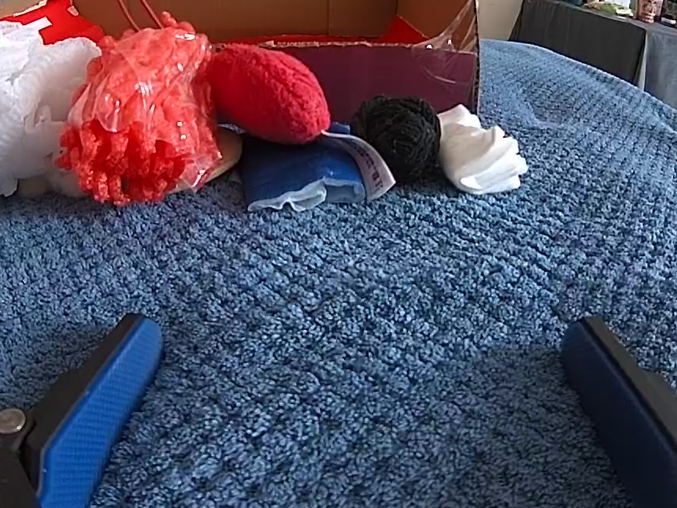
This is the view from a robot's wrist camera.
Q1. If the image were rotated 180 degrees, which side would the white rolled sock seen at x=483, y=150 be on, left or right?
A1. left

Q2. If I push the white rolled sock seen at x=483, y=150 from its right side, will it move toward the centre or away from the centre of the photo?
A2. toward the centre

